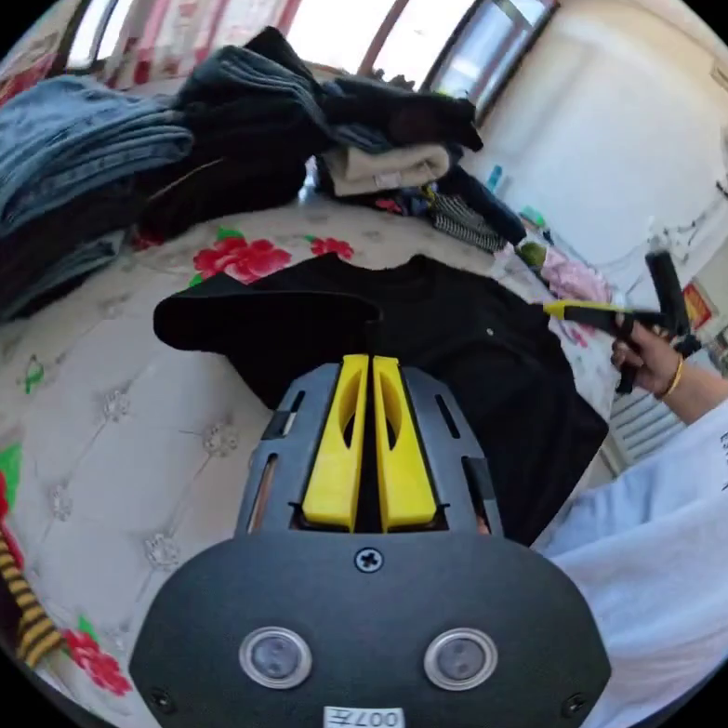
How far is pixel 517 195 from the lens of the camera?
1.799m

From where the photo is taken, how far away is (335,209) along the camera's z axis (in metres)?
0.631

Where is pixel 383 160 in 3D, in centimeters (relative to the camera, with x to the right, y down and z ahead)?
(4.3, -50.6, 53.4)

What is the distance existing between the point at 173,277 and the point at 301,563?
0.456 metres

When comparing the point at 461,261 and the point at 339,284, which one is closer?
the point at 339,284

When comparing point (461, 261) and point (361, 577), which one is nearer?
point (361, 577)

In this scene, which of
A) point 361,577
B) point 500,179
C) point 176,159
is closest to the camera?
point 361,577

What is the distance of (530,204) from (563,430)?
2.310 meters

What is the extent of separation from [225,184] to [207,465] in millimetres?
505

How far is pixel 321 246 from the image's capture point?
50.5 cm

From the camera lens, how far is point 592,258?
153.3 cm

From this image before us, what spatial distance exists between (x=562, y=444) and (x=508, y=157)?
2.534 m

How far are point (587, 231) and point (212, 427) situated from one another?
8.459 feet

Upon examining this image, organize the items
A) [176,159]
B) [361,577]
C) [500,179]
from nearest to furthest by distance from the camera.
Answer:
[361,577] < [176,159] < [500,179]

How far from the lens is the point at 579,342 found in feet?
2.230

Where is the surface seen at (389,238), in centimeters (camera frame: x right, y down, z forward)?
(6.2, -31.8, 61.8)

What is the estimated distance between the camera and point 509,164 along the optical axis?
1688 mm

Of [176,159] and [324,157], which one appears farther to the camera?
[324,157]

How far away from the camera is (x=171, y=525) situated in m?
0.185

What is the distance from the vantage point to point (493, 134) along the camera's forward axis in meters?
1.630

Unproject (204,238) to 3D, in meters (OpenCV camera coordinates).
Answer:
(-0.310, -0.237, 0.417)

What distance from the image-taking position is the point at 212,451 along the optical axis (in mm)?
241

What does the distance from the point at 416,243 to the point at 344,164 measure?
0.281 metres
